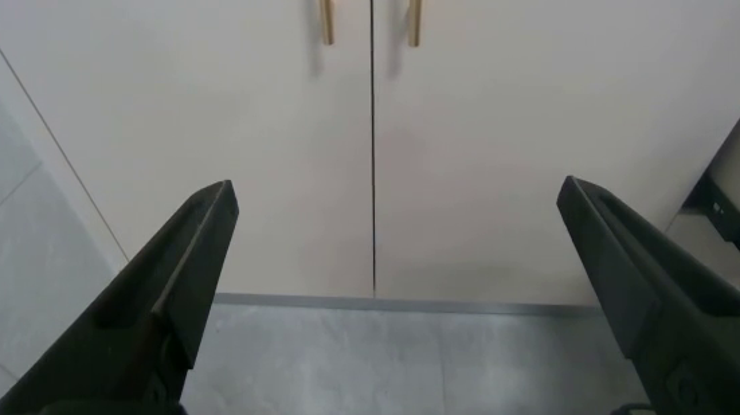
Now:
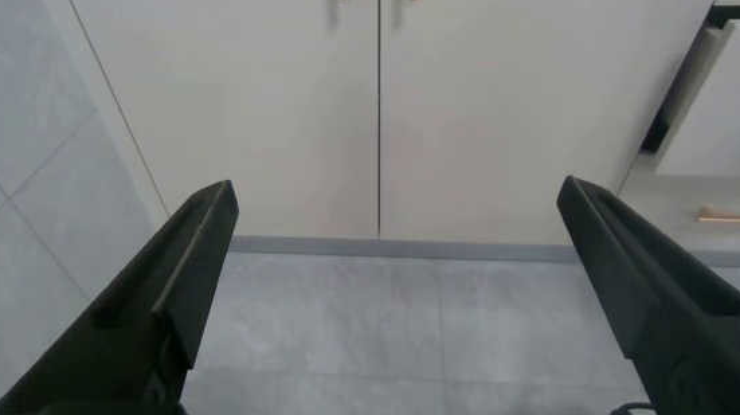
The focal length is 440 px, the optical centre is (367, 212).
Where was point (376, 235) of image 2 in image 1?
[372, 293]
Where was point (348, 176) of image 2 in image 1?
[338, 235]
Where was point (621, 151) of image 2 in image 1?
[657, 211]
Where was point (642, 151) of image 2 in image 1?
[687, 208]
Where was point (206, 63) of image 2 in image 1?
[164, 114]
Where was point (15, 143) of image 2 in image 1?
out of view
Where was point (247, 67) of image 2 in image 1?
[215, 119]
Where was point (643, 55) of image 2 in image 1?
[694, 109]
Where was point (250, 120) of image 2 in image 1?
[221, 175]
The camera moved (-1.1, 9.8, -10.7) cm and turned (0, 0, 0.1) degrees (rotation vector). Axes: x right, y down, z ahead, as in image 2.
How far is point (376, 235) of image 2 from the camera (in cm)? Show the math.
Match in image 1: (372, 293)
Lens distortion: small
Without the rotation = (372, 293) rotated by (0, 0, -0.1) degrees = (372, 293)
Shift in y = 293 - 235 = 58 px
Pixels from centre = 293 - 212 = 81 px
Depth = (focal length * move down - pixels from centre * move ahead) / shift = (440 * 9.8 - 81 * (-10.7)) / 58 = (4312 - (-866.7)) / 58 = 5178.7 / 58 = 89.3 cm
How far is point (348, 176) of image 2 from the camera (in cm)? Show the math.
Match in image 1: (338, 235)
Lens distortion: small
Without the rotation = (338, 235) rotated by (0, 0, -0.1) degrees = (338, 235)
Shift in y = 235 - 176 = 59 px
Pixels from centre = 235 - 212 = 23 px
Depth = (focal length * move down - pixels from centre * move ahead) / shift = (440 * 9.8 - 23 * (-10.7)) / 59 = (4312 - (-246.1)) / 59 = 4558.1 / 59 = 77.3 cm
